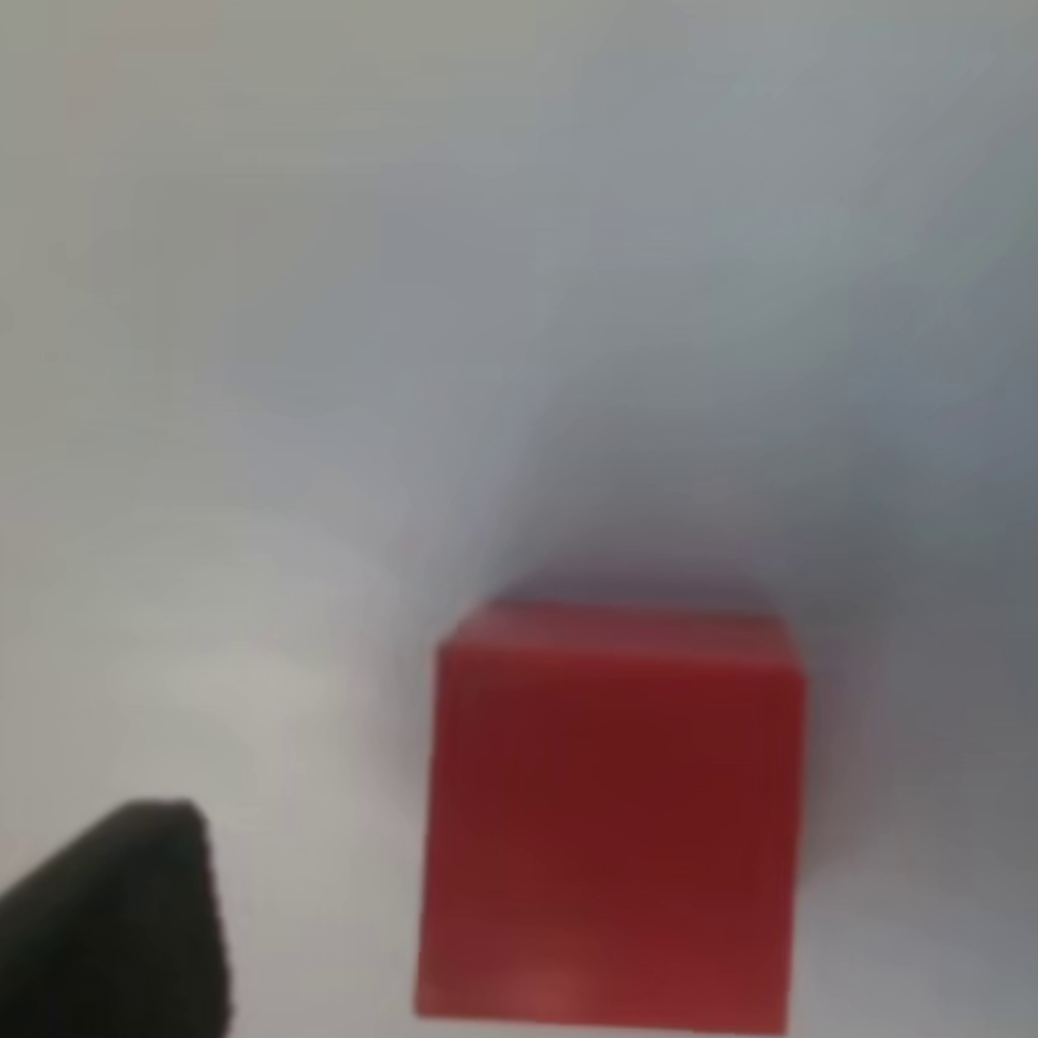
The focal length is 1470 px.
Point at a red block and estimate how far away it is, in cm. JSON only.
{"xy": [613, 831], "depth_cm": 15.3}
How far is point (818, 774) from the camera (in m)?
0.190
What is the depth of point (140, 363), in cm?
18.9
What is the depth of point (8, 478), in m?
0.189
